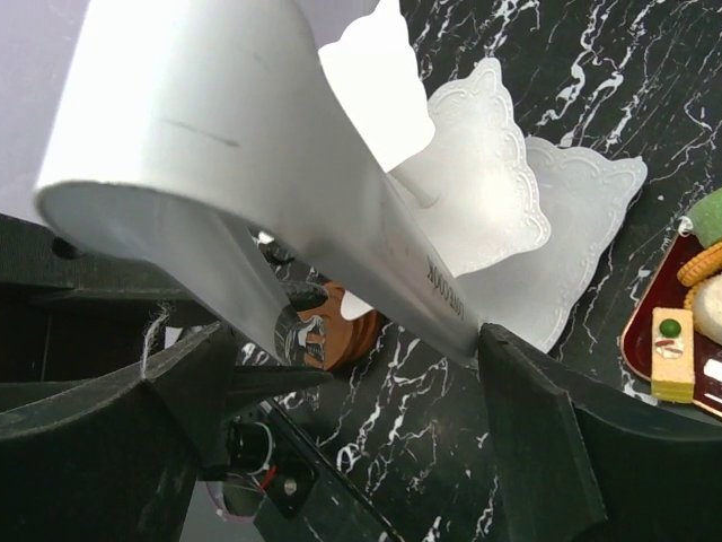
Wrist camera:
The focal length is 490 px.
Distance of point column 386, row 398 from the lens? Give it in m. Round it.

0.56 meters.

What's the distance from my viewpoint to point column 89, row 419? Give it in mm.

Roughly 77 millimeters.

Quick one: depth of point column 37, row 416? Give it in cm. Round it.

8 centimeters.

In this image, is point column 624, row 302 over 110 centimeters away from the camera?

no

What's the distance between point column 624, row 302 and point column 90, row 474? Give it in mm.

Best guess: 453 millimeters.

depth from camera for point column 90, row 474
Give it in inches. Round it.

3 inches.

